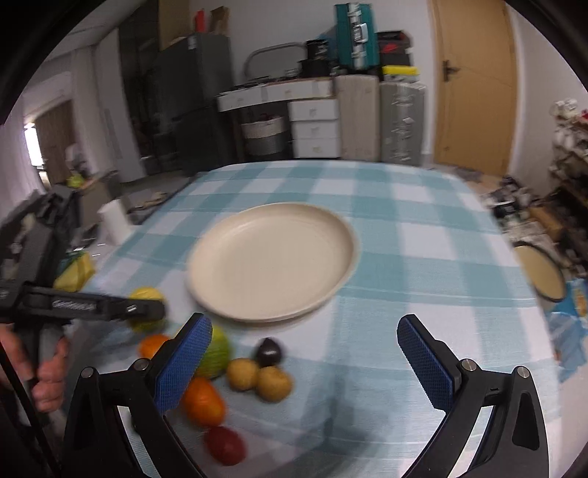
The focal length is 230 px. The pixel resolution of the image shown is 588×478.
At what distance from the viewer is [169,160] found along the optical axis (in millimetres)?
2468

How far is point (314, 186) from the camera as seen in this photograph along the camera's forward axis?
45.4 centimetres

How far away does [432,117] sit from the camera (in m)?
1.965

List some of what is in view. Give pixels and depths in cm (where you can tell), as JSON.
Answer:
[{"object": "red tomato", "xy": [224, 445]}, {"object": "round table", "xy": [423, 235], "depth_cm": 30.1}, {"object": "dark plum", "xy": [270, 351], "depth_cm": 17.2}, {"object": "white paper roll", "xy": [114, 221], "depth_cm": 48.1}, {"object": "plate", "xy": [272, 261], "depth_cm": 27.9}]

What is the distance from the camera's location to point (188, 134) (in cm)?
196.1

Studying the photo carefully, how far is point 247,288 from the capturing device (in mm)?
250

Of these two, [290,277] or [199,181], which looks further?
[199,181]

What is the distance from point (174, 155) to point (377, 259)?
3083 millimetres

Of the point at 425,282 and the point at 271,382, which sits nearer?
the point at 271,382

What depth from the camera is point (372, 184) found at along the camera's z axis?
1.459ft

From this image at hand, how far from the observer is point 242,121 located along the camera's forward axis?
2045mm

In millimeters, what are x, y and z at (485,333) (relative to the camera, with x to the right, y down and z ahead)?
(191, 83, 170)

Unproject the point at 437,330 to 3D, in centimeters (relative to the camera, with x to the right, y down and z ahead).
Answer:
(13.2, 7.5, 18.7)

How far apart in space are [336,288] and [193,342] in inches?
5.95

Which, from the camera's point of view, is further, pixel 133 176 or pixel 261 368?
pixel 133 176

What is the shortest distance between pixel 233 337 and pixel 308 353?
0.076 meters

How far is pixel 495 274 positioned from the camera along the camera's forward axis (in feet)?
0.740

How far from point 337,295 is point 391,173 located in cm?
39.6
